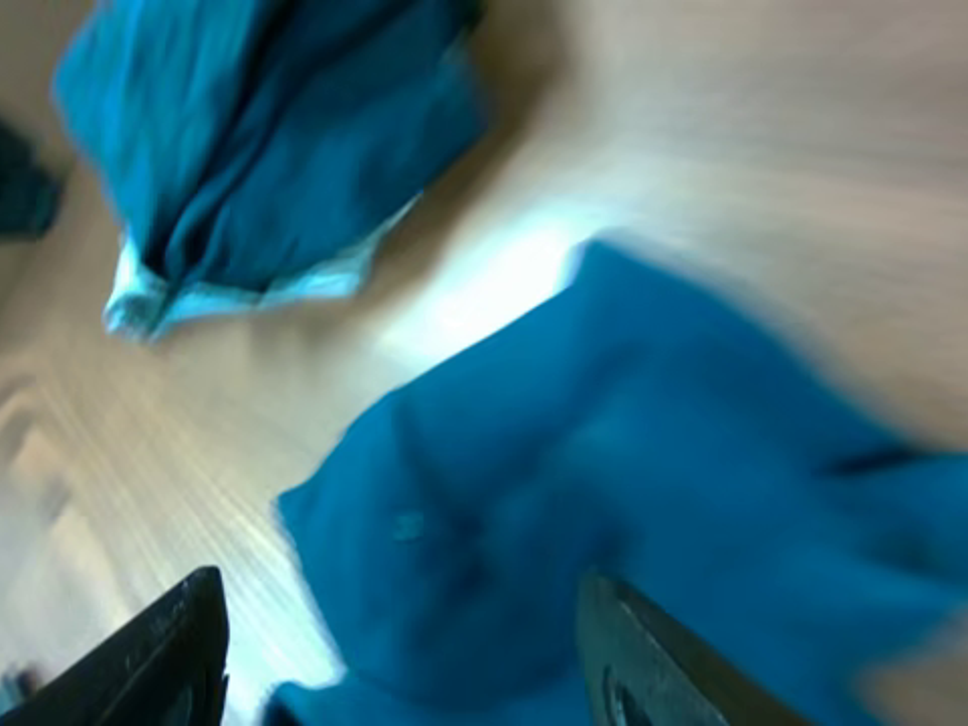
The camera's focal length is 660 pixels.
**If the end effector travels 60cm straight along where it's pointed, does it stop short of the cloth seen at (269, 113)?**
No

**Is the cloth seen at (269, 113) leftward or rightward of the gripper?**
Left

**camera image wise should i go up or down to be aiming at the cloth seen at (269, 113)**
Up

